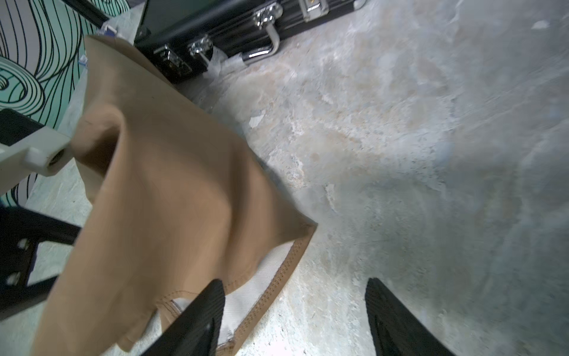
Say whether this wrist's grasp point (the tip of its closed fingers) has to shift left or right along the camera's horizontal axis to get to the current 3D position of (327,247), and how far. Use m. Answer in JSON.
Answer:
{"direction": "right", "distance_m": 0.032}

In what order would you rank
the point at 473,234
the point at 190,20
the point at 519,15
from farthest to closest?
the point at 190,20 > the point at 519,15 > the point at 473,234

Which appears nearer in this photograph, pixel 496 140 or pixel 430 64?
pixel 496 140

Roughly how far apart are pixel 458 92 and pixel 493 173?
0.064m

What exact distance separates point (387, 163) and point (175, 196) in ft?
0.556

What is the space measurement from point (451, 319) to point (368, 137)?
5.06 inches

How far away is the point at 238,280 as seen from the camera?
0.176m

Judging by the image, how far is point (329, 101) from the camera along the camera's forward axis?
197mm

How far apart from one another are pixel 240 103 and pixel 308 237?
0.544ft

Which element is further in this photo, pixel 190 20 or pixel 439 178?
pixel 190 20

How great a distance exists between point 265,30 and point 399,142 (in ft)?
0.608

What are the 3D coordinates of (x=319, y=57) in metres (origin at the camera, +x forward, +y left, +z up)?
(0.215, -0.035, 0.120)

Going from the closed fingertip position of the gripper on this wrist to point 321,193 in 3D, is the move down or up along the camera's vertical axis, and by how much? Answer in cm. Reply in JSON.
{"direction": "up", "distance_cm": 3.7}

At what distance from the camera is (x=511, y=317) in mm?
115

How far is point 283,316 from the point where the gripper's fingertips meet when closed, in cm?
8.3

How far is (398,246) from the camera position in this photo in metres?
0.144

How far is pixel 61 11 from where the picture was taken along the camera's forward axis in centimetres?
49.5

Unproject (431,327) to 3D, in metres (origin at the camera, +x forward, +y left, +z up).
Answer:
(0.126, -0.091, -0.089)

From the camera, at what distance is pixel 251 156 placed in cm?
19.6

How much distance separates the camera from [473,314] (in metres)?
0.121

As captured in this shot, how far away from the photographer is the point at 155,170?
144 mm

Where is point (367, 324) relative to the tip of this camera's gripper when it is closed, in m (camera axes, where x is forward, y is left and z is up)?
(0.043, -0.055, -0.045)

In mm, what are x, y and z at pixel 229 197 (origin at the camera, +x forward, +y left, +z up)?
(163, 47, -15)

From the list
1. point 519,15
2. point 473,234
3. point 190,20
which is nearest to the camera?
point 473,234

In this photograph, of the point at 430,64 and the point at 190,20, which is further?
the point at 190,20

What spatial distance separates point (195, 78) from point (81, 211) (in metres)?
0.264

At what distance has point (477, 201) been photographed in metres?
0.134
